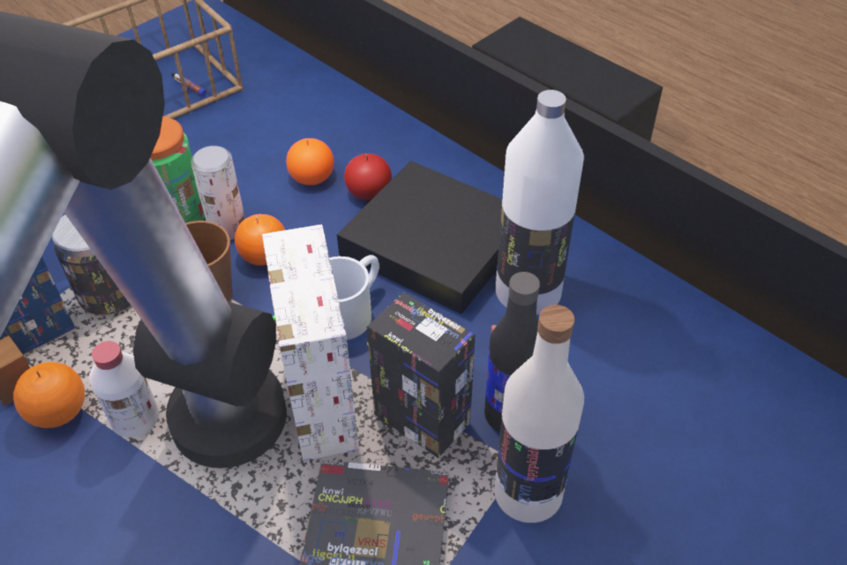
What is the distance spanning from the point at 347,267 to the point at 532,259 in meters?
0.237

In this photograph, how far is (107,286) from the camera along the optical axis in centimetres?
112.2

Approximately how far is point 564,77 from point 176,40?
96.4 centimetres

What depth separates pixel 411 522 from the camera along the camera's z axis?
94.7 cm

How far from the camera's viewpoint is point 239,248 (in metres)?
1.188

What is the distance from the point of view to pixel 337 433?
0.989 metres

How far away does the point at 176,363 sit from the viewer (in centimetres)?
90.3

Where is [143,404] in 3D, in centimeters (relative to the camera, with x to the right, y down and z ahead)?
(-31.9, 13.9, 101.3)

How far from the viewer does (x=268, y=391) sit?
1038mm

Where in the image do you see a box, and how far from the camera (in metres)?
(421, 372), 0.918 metres

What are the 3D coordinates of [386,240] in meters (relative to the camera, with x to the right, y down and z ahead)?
(-0.050, -0.056, 1.193)

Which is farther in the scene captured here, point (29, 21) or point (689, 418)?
point (689, 418)

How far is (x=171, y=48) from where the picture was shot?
4.457ft

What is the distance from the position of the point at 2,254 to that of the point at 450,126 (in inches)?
38.35

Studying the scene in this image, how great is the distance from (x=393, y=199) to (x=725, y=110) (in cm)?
162.7

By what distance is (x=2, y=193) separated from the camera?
55.4cm

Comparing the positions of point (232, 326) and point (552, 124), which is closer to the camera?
point (232, 326)

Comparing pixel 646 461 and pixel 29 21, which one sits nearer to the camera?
pixel 29 21

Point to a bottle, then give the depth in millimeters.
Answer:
(122,391), 975 millimeters
